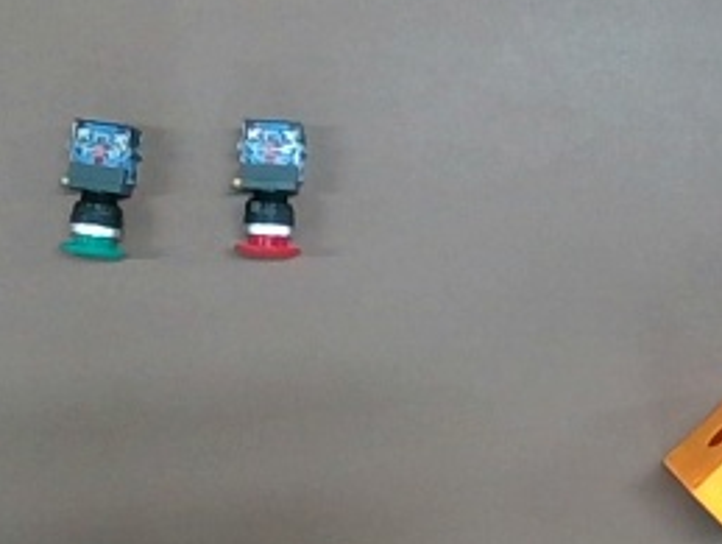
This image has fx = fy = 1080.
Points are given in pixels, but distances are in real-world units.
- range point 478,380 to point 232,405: 15.1 cm
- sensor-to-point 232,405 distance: 66.2 cm
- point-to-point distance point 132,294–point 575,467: 29.0 cm
